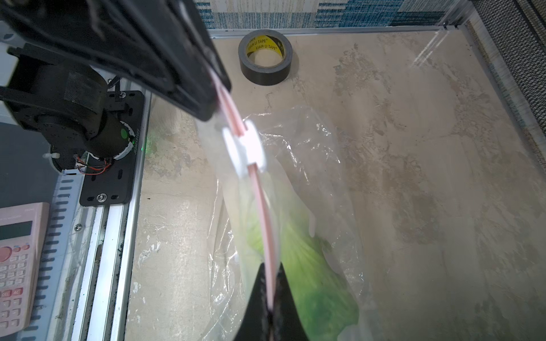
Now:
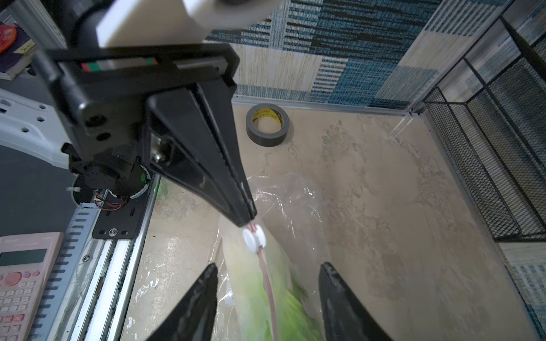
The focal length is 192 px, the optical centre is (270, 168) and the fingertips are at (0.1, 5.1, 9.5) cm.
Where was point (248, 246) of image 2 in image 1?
[234, 163]
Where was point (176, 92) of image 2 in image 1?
out of view
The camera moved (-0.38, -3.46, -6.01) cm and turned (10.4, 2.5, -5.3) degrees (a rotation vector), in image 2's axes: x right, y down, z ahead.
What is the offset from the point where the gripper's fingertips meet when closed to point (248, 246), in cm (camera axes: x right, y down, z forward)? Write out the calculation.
Same point in image 1: (234, 163)
Lens distortion: small, but non-square pixels can throw off triangulation
Depth ~ 12.0 cm
Right of the camera ~ -1.3 cm
Down from the camera ~ 4.5 cm
Offset = (right, down, depth) - fingertips = (-1.3, 4.5, 12.0) - (0.1, 5.1, 9.5) = (-1.4, -0.6, 2.5) cm
Between the fingers? no
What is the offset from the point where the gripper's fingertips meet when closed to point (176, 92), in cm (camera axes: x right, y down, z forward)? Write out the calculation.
Same point in image 1: out of view, so can't triangulate
Depth ~ 9.9 cm
Right of the camera ~ -4.8 cm
Down from the camera ~ -3.7 cm
Offset = (right, down, depth) - fingertips = (-4.8, -3.7, 9.9) - (0.1, 5.1, 9.5) = (-4.9, -8.8, 0.4) cm
Between the fingers? no
